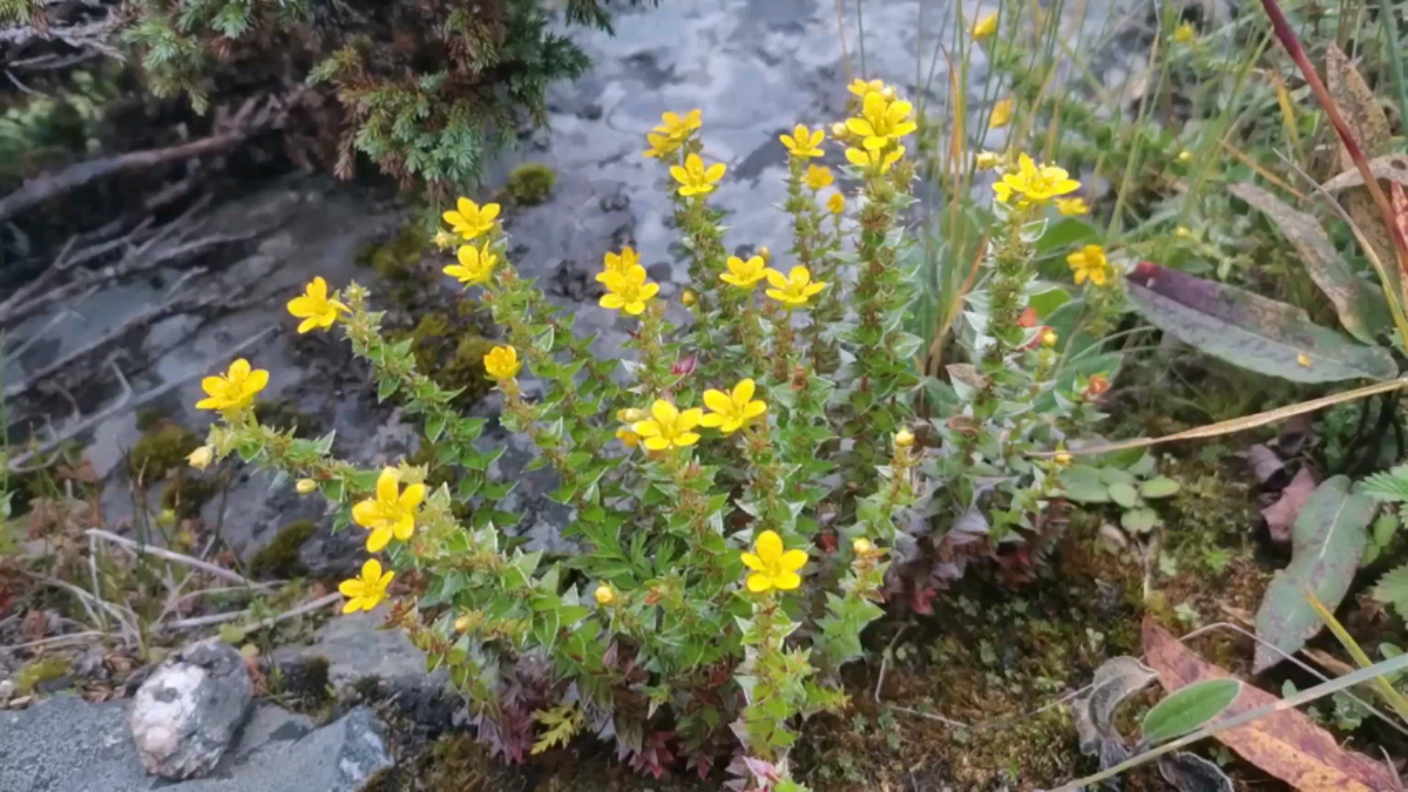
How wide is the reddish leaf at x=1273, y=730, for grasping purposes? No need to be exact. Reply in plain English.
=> A gripper closing on the reddish leaf at x=1273, y=730 needs an opening of about 2 cm.
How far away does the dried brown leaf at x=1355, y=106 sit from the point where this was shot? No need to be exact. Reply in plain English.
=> Measured from the camera, the dried brown leaf at x=1355, y=106 is 43 cm away.
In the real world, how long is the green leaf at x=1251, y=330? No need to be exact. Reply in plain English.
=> Measured end to end, the green leaf at x=1251, y=330 is approximately 10 cm.
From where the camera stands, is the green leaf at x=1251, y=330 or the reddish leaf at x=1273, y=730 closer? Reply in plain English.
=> Of the green leaf at x=1251, y=330 and the reddish leaf at x=1273, y=730, nearest the camera position is the reddish leaf.
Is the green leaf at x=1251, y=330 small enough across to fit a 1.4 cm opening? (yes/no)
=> No.
